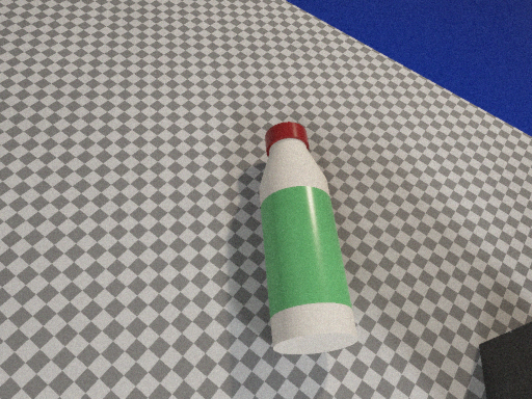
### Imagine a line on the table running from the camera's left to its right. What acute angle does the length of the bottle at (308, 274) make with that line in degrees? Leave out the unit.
85

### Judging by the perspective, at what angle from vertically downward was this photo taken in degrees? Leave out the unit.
34

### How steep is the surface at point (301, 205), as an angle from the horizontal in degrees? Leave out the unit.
7

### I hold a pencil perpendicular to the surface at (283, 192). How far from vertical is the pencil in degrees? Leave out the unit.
32

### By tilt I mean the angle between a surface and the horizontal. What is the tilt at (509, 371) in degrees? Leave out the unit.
90

